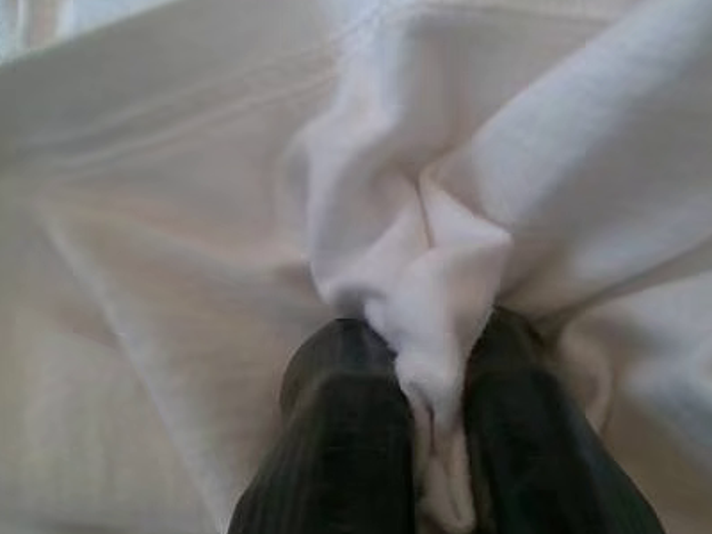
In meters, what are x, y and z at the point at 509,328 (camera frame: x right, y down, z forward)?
(0.016, 0.007, 0.076)

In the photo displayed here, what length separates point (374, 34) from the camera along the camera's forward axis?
0.284 ft

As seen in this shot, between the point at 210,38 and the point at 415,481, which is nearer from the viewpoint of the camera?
the point at 415,481

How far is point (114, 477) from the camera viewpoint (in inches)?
3.45

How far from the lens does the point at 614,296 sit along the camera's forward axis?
8.5 centimetres

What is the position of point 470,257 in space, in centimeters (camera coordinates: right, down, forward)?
(1.2, -0.1, 7.7)

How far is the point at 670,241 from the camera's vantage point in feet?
0.262

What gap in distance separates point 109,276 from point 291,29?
0.039 m

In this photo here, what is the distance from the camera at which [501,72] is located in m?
0.083

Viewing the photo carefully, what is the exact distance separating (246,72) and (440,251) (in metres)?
0.038

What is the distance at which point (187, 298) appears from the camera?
0.091 meters

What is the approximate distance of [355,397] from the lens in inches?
2.68

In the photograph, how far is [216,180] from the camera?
96mm

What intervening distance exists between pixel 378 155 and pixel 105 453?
1.94 inches

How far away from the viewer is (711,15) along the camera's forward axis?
6.9 centimetres

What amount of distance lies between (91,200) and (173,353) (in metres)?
0.024

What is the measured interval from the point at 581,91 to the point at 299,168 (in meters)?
0.037

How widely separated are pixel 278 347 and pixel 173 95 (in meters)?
0.036

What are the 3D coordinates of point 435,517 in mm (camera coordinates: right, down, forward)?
(7, 23, 65)

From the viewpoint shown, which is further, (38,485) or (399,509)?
(38,485)

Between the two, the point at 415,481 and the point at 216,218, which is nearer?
the point at 415,481
